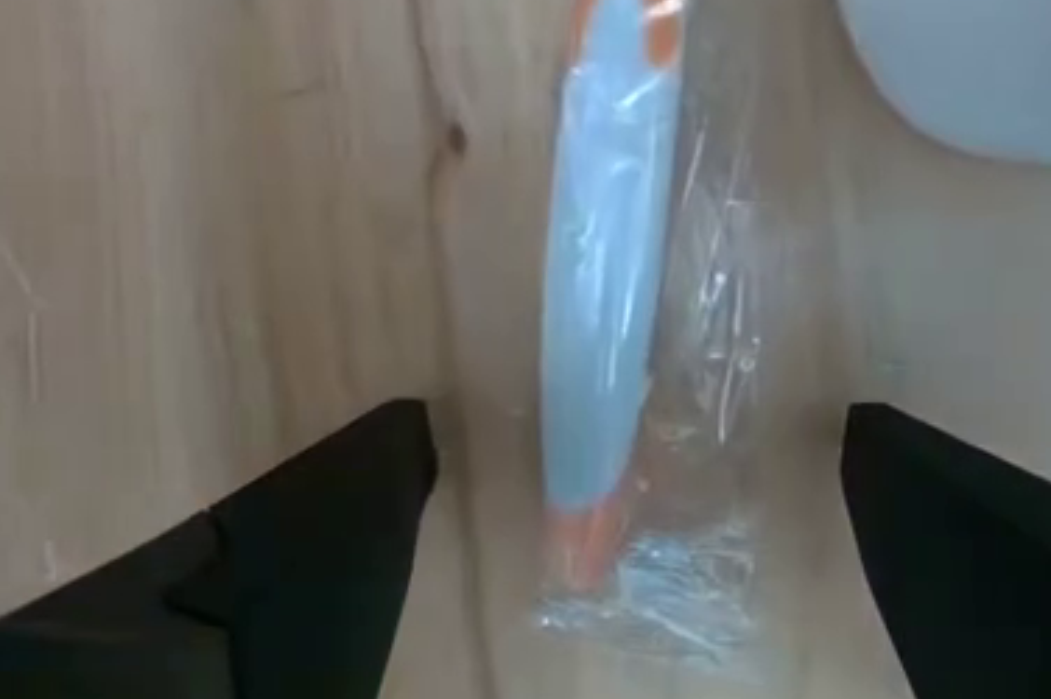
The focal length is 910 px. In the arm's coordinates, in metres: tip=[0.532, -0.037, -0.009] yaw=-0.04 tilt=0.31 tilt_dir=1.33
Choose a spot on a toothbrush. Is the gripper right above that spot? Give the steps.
Toothbrush: pixel (624, 74)
Going straight down, the gripper lands at: (635, 438)
Offset right in the picture ≈ -0.003 m
Offset up in the picture ≈ 0.042 m
Picture right, in the arm's axes = (cos(yaw), sin(yaw)) = (cos(-0.04), sin(-0.04)) = (0.999, -0.040)
Picture up, in the arm's axes = (-sin(yaw), cos(yaw)) = (0.040, 0.999)
Move = offset right × picture right + offset up × picture up = -0.003 × (0.999, -0.040) + 0.042 × (0.040, 0.999) = (-0.001, 0.042) m
Target = tip + move = (0.532, -0.037) + (-0.001, 0.042) = (0.531, 0.005) m
Distance to move = √((-0.001)² + 0.042²) = 0.042 m
Lined up (within 0.02 m)? 0.042 ≥ 0.02, so no
